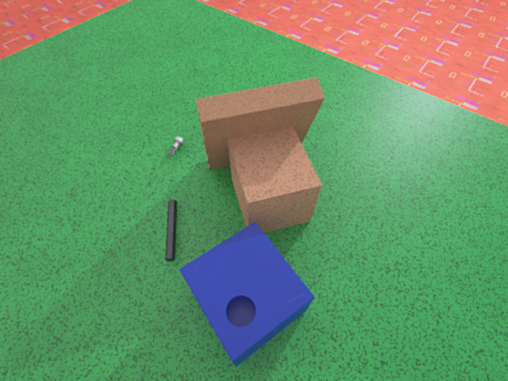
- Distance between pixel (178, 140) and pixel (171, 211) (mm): 97 millimetres
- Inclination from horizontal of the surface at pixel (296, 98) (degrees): 18 deg
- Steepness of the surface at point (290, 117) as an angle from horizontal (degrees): 73 deg
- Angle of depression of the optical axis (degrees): 56 deg
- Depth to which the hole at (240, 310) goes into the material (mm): 15 millimetres
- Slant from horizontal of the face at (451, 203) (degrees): 0 deg
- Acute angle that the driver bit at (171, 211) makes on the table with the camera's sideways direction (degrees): 83 deg
